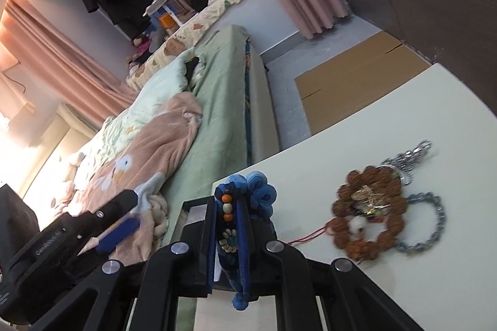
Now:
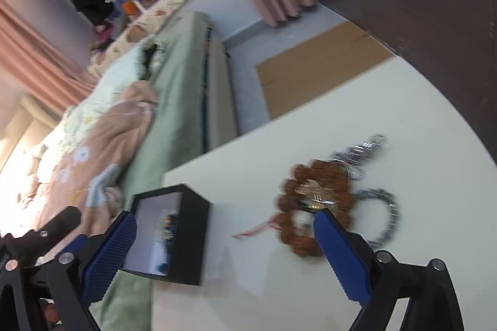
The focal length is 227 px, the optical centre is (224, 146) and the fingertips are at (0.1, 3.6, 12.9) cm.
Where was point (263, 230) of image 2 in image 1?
[316, 236]
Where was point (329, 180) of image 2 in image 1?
[382, 185]
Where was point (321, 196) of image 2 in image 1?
[374, 201]
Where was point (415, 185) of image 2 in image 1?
[458, 188]
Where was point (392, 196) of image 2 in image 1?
[439, 199]
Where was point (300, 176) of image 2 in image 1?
[355, 182]
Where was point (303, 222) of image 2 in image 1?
[358, 226]
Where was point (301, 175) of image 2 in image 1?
[357, 181]
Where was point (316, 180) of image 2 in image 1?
[370, 186]
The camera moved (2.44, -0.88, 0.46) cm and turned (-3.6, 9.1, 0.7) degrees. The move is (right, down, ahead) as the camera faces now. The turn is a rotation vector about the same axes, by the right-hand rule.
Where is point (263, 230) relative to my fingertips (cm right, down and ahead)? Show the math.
Same point in image 1: (316, 236)
Lens distortion: too large to triangulate
Depth by eye ≈ 23.8 cm
Right of the camera ≈ 4.5 cm
Down from the camera ≈ 9.4 cm
Offset = (right, down, depth) - fingertips = (4.5, 9.4, 23.8) - (0.1, 3.6, 12.9) = (4.4, 5.8, 10.9) cm
Between the fingers? no
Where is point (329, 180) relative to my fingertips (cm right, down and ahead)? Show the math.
Same point in image 1: (382, 185)
Lens distortion: too large to triangulate
Depth by eye ≈ 20.3 cm
Right of the camera ≈ 10.3 cm
Down from the camera ≈ 3.4 cm
Offset = (right, down, depth) - fingertips = (10.3, 3.4, 20.3) - (0.1, 3.6, 12.9) = (10.2, -0.2, 7.4) cm
Between the fingers? no
